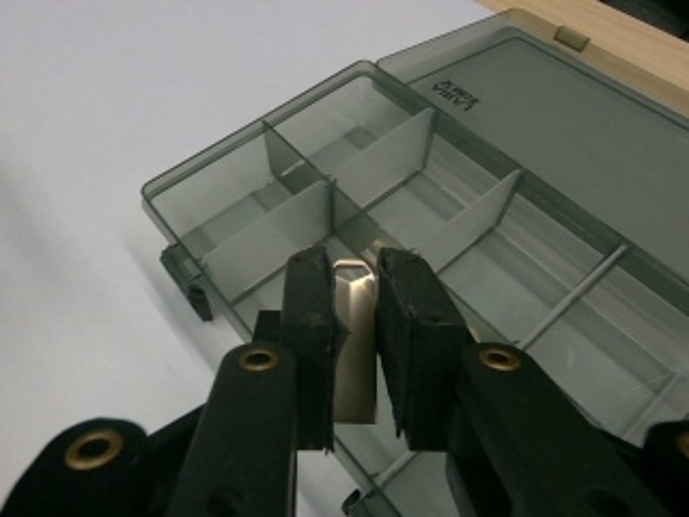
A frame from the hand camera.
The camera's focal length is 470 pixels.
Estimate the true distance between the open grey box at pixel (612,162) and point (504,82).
I get 7.4 cm.
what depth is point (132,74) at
About 29.2 cm.
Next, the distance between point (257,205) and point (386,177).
I'd say 6.7 cm.
